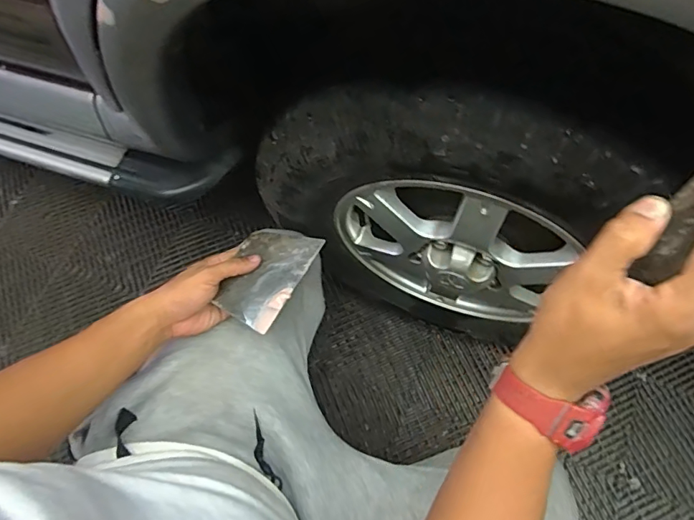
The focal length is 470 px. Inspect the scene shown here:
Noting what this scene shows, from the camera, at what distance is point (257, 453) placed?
0.582 meters

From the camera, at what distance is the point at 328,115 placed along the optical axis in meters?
0.492

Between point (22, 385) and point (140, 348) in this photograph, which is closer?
point (22, 385)

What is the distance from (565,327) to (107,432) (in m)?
0.538

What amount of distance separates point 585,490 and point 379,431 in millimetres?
380

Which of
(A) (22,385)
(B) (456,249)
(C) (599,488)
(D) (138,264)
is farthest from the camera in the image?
(D) (138,264)

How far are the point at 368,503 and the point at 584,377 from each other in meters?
0.338

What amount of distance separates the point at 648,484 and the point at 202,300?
2.687ft

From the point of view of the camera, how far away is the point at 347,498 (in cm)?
53.7

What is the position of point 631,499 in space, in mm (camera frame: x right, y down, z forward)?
(501, 421, 797)

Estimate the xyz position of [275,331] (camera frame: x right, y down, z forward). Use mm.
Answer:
(-93, 95, 633)

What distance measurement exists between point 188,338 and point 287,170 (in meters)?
0.244

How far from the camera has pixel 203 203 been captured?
109.8 cm

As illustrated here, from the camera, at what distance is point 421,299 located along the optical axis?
854mm

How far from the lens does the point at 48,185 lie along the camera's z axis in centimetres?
115.8

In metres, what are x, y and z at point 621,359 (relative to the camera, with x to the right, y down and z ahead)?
(0.166, 0.060, 0.273)

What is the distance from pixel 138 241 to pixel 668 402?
3.730 feet

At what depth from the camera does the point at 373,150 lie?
0.476m

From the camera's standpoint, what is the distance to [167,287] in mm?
562

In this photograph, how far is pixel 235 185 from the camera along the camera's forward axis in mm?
1082

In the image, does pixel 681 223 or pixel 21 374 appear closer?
pixel 681 223

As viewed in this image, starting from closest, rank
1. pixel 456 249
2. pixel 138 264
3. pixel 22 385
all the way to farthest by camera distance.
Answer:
pixel 22 385 < pixel 456 249 < pixel 138 264

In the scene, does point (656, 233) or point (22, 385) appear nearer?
point (656, 233)
